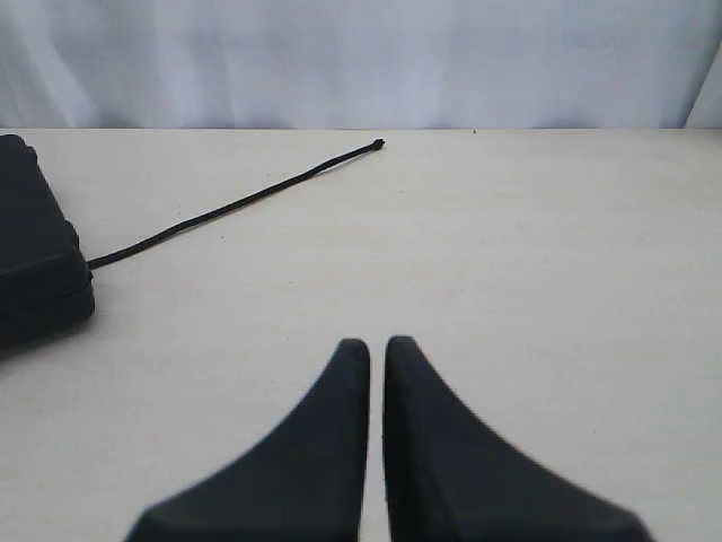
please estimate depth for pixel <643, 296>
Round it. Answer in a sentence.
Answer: It's 17in away.
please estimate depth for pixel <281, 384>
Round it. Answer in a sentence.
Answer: It's 14in away.
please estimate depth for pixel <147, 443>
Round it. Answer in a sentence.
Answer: It's 13in away.
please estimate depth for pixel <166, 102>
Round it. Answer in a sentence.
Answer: It's 28in away.
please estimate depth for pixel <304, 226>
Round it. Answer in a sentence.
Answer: It's 21in away.
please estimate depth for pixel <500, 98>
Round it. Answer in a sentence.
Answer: It's 28in away.
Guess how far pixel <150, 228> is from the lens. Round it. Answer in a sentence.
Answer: It's roughly 21in from the lens.
